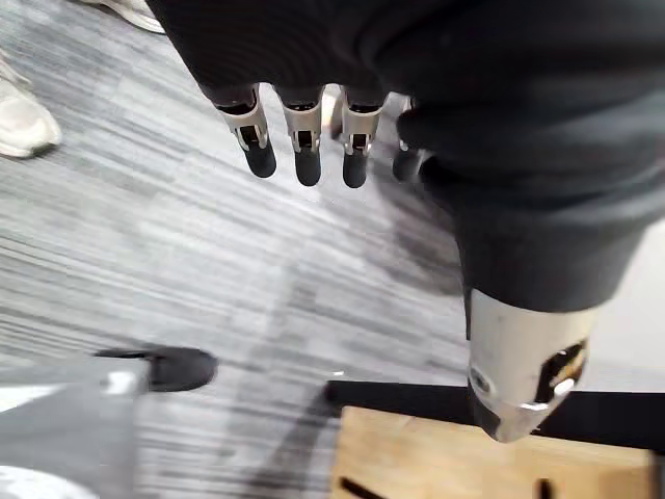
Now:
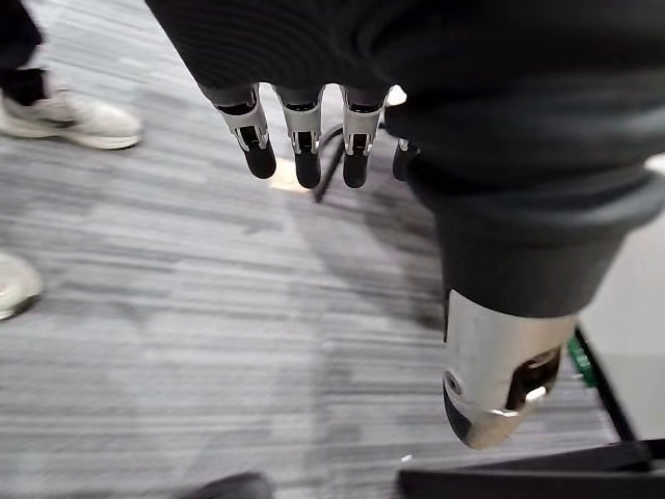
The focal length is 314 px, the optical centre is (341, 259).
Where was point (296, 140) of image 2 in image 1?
on the gripper
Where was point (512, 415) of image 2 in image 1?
on the gripper
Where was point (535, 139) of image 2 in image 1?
on the gripper
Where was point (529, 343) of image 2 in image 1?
on the gripper
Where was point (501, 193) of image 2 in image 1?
on the gripper
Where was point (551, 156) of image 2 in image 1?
on the gripper
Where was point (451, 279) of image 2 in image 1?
on the gripper
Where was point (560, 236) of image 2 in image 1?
on the gripper
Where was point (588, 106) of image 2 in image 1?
on the gripper
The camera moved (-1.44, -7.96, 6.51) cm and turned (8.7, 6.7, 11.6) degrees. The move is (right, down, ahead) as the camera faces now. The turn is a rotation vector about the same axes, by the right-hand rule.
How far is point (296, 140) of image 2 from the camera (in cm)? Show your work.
In image 1: it moves with the camera, so can't triangulate
Estimated depth ≈ 16.6 cm
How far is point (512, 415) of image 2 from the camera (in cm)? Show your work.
In image 1: it moves with the camera, so can't triangulate
Estimated depth ≈ 9.0 cm
